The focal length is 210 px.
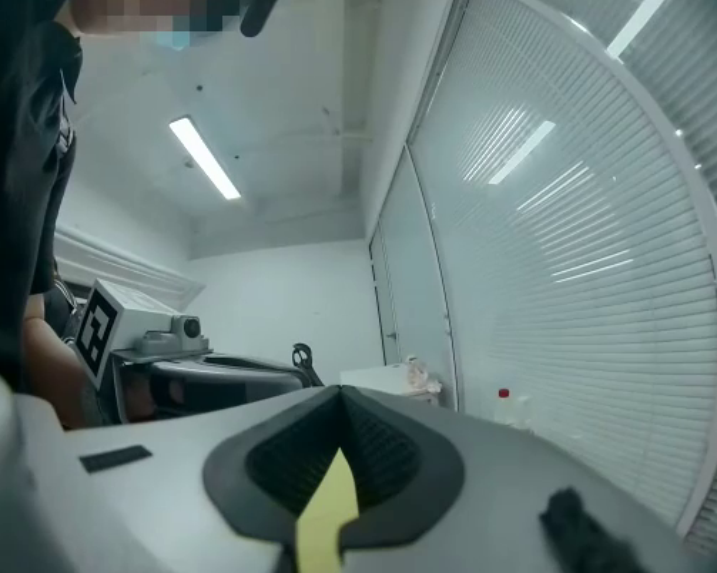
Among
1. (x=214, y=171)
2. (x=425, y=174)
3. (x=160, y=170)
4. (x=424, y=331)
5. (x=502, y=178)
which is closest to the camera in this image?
(x=502, y=178)

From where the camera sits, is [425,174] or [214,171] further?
[214,171]

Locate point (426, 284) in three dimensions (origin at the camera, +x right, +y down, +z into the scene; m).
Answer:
(0.450, -0.013, 1.393)

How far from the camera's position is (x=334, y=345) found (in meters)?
3.018

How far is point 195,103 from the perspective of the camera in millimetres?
1399

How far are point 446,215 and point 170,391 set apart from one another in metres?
1.230

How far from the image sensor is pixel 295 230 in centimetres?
332.5

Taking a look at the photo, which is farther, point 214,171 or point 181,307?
point 181,307

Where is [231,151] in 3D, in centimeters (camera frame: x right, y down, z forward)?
(-156.9, -170.1, 215.9)

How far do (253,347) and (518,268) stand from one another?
3.206 meters

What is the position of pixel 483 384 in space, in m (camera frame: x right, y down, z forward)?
(0.587, 0.453, 0.892)

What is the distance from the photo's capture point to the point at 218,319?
9.560 feet

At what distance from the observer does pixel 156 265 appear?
1963mm

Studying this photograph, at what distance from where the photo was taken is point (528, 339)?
0.646m

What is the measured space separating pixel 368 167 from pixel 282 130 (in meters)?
1.150

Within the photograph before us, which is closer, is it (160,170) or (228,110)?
(228,110)

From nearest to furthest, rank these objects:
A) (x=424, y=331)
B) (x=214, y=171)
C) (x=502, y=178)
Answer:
(x=502, y=178), (x=424, y=331), (x=214, y=171)

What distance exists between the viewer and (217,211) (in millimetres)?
3154

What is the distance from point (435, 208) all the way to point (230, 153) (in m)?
2.591

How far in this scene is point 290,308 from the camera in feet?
10.055

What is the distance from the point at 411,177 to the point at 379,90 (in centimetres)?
107.2

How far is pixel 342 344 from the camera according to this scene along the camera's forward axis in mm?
3032

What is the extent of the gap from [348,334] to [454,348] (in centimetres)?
208.1
